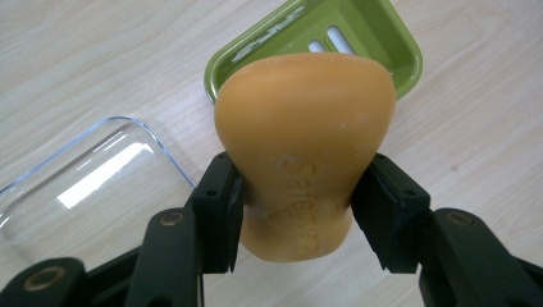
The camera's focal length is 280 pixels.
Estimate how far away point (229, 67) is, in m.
0.181
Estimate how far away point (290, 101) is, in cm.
6.9
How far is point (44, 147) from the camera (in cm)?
18.9
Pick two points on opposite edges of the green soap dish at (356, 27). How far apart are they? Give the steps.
Physical span: about 12.8 cm
Edges: (218, 51), (418, 47)
Span in the image = sqrt((418 - 218)^2 + (51 - 47)^2) = 200 px
